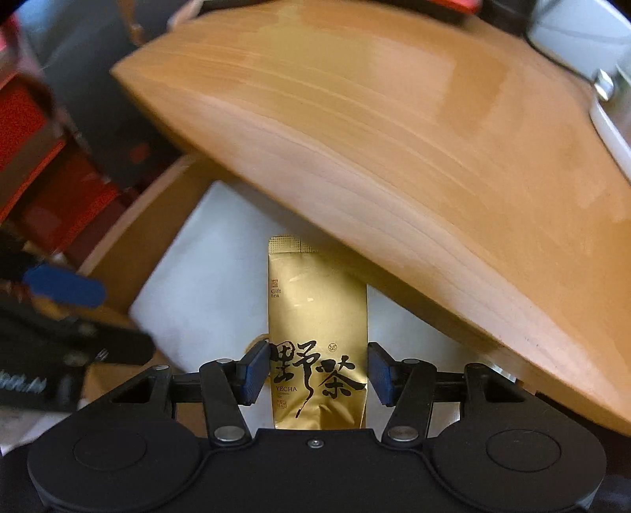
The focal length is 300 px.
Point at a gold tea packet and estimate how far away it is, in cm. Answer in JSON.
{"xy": [316, 305], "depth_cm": 13.1}
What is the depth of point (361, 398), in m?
0.126
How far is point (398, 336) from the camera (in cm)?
21.7
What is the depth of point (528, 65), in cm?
15.7
